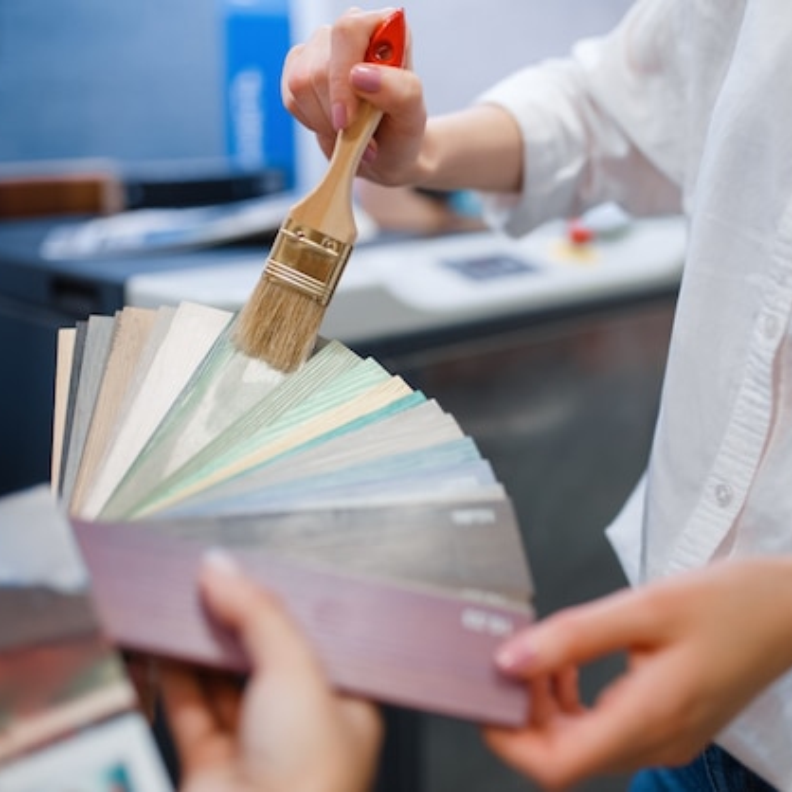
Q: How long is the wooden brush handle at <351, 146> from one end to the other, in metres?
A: 0.12 metres, roughly.
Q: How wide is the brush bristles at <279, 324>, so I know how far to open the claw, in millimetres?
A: About 47 millimetres, judging by the image.
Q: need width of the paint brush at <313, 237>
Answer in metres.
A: About 0.04 metres.
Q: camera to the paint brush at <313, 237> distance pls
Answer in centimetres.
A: About 82 centimetres from the camera.
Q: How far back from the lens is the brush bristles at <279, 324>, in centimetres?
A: It's about 81 centimetres away.
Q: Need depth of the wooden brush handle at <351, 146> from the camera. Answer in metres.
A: 0.84 metres or so.
